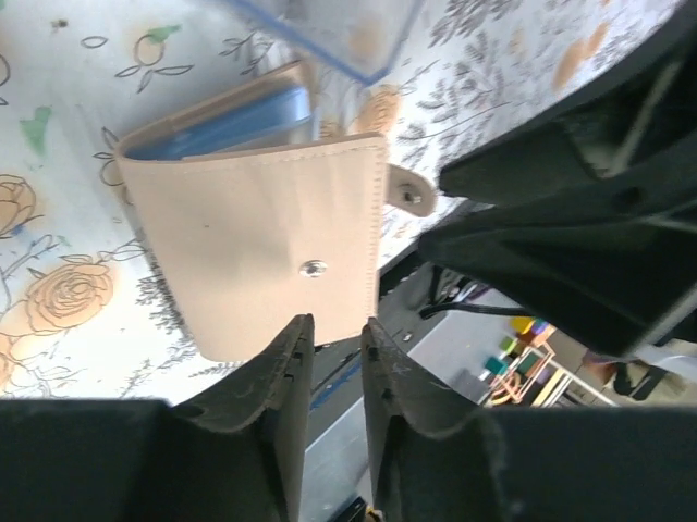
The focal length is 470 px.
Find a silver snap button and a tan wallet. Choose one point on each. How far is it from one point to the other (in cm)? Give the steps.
Silver snap button: at (315, 266), depth: about 16.7 cm
Tan wallet: at (260, 218), depth: about 14.7 cm
Offset in the image plane: about 2.2 cm
Depth offset = 16.7 - 14.7 = 2.0 cm
Distance = sqrt(offset in the image plane^2 + depth offset^2) = sqrt(2.2^2 + 2.0^2) = 3.0 cm
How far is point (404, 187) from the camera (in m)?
0.198
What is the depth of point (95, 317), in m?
0.163
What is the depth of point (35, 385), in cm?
16.1
